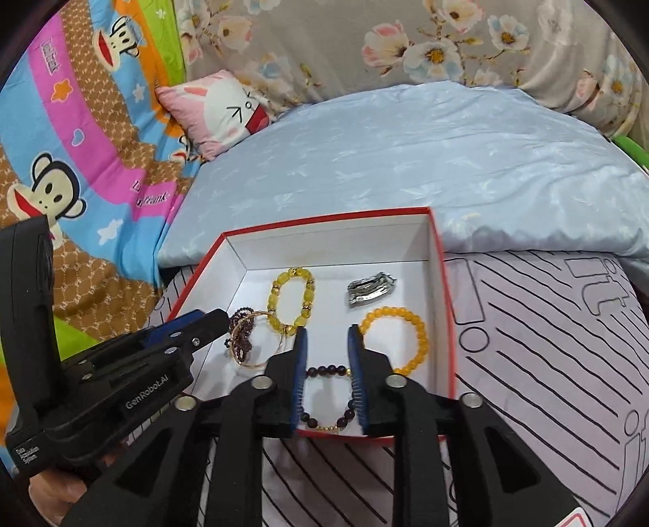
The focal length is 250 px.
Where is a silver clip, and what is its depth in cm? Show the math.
Position in the image: (369, 290)
Edges: (349, 296), (395, 280)
Apparent size = √((395 - 349)² + (296 - 280)²) = 49 px
Physical size ≈ 4.6 cm
Distance from the camera = focal length × physical size / apparent size = 250 × 4.6 / 49 = 23.5 cm
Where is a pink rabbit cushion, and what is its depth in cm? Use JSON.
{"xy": [223, 106], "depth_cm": 66.0}
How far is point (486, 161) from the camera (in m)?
0.294
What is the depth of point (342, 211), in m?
0.290
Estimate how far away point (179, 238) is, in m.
0.370
